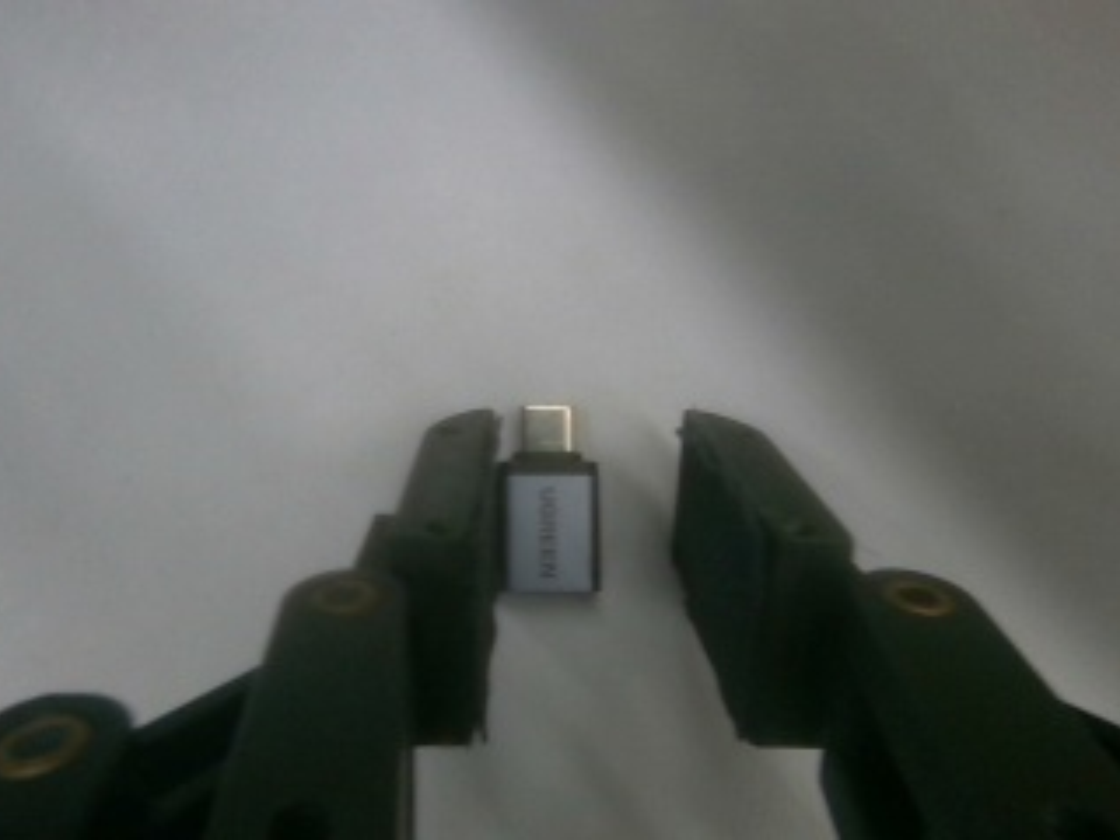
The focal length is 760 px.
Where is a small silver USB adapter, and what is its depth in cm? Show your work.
Pixel: (551, 481)
Opposite edges: (547, 407), (553, 592)
Size in pixels = √((553 - 547)² + (592 - 407)²) = 185 px
Real size ≈ 2.7 cm
Distance from the camera = focal length · real size / size in pixels = 760 · 2.7 / 185 = 11.1 cm
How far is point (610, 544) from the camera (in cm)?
11.2
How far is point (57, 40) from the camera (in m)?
0.13
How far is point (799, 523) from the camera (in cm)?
7.1
